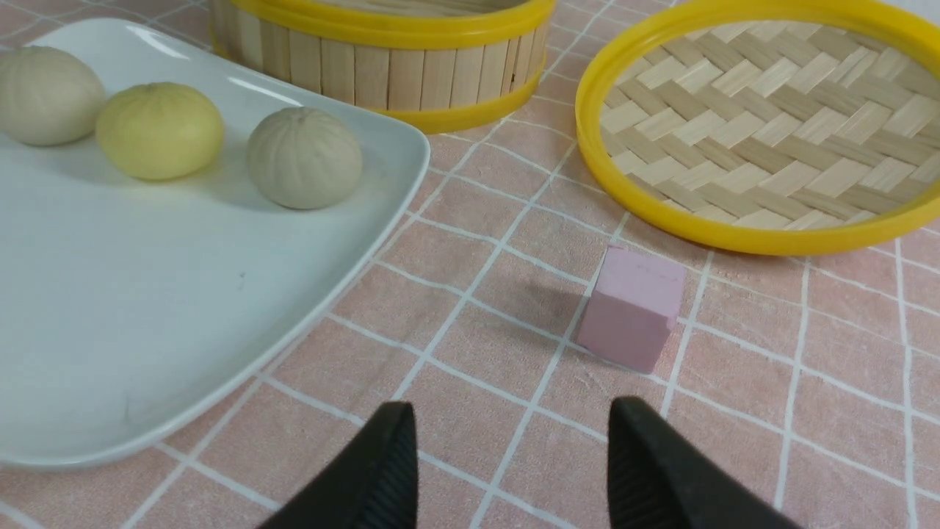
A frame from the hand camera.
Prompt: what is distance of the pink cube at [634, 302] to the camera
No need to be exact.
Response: The pink cube at [634, 302] sits about 10in away.

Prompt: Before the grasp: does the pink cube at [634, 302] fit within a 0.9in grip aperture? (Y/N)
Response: N.

